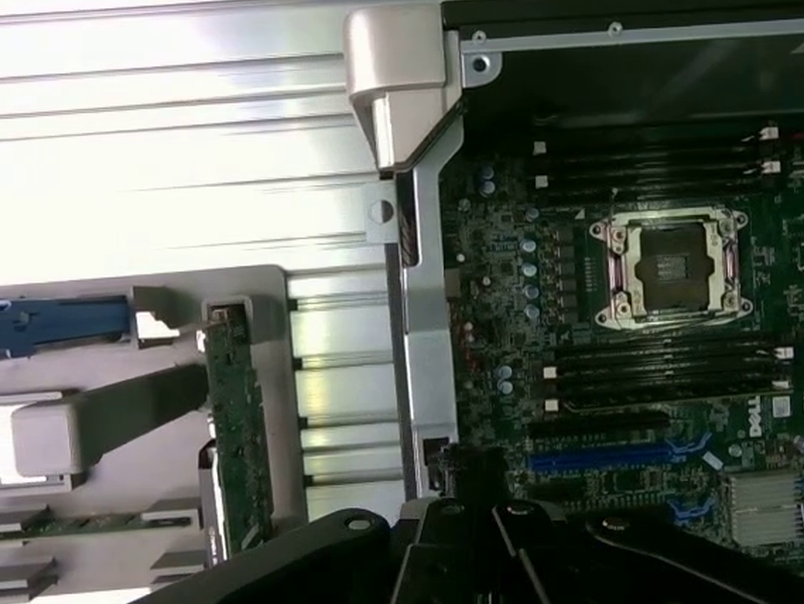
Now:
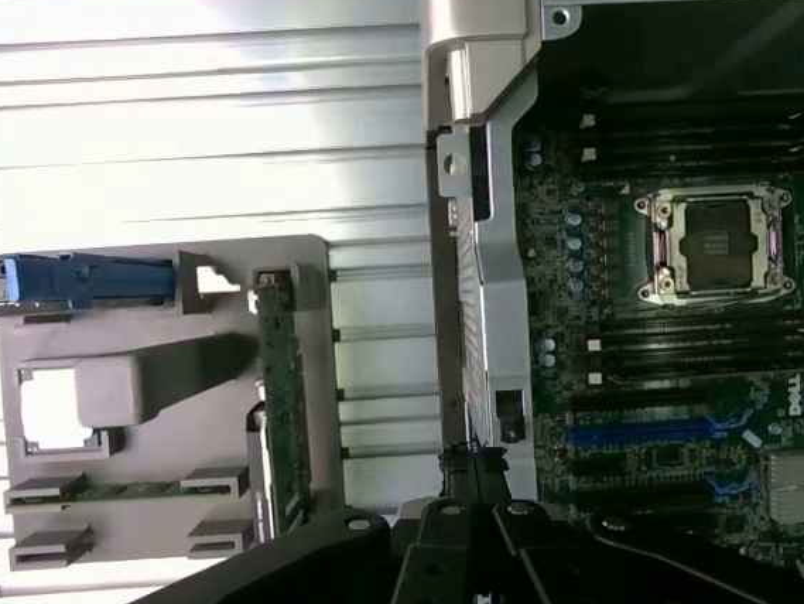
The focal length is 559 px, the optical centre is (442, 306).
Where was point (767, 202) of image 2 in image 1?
[723, 225]
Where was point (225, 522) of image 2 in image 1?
[188, 553]
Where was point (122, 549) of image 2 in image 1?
[87, 581]
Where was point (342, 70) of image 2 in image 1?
[294, 99]
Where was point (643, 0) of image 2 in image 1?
[563, 46]
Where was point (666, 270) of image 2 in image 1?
[622, 295]
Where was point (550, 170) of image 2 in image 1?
[504, 197]
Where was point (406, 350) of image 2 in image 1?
[368, 376]
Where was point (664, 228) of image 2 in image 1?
[620, 253]
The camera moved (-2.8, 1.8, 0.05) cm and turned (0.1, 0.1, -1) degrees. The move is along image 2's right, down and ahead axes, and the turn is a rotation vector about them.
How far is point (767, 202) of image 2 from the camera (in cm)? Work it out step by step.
Match in image 1: (723, 225)
Lens distortion: small
Without the rotation = (723, 225) rotated by (-0.1, -0.1, 1) degrees = (723, 231)
Disparity in x = 723 - 767 = -44 px
Pixels from centre = 723 - 442 = 281 px
Depth = (focal length × move right - pixels from centre × move ahead) / disparity = (559 × (-2.8) - 281 × 0.05) / (-44) = (-1565.2 - 14.05) / (-44) = -1579.25 / (-44) = 35.9 cm
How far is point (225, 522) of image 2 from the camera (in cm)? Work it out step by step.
Match in image 1: (188, 553)
Lens distortion: small
Without the rotation = (188, 553) rotated by (-0.1, -0.1, 1) degrees = (182, 550)
Disparity in x = 182 - 225 = -43 px
Pixels from centre = 182 - 442 = -260 px
Depth = (focal length × move right - pixels from centre × move ahead) / disparity = (559 × (-2.8) - (-260) × 0.05) / (-43) = (-1565.2 - (-13)) / (-43) = -1552.2 / (-43) = 36.1 cm
